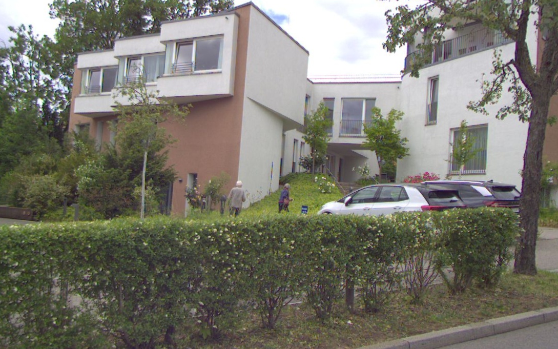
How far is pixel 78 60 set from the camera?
97.5 feet

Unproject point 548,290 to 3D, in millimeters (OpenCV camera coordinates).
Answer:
(3574, 1495, 7256)

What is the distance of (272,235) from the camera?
5.28 metres

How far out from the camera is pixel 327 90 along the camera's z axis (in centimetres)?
3570

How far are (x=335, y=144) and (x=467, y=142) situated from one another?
51.7ft

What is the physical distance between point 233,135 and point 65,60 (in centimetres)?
2617

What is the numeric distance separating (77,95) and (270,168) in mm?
12896

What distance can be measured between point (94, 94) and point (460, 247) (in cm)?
2642

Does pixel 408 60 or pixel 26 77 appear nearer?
pixel 408 60

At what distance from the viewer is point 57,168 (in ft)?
69.2

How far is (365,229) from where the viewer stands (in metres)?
5.90

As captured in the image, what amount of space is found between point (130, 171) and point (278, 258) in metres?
15.3

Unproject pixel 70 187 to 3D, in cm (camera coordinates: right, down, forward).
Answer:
(-961, 58, 2234)

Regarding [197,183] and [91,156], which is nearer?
[91,156]

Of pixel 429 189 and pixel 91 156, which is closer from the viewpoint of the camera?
pixel 429 189

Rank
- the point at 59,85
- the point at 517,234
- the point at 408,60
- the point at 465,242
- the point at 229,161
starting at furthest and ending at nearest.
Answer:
the point at 59,85 → the point at 229,161 → the point at 408,60 → the point at 517,234 → the point at 465,242

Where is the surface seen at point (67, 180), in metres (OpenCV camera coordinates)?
(-9.43, 0.26, 21.55)

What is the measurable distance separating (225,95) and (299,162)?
1302 cm

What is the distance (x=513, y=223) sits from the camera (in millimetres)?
8147

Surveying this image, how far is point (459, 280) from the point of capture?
7136 millimetres

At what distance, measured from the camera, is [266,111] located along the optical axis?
25364 mm

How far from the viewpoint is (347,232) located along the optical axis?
5737mm

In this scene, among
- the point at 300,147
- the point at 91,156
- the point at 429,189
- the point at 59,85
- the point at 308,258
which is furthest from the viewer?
the point at 59,85
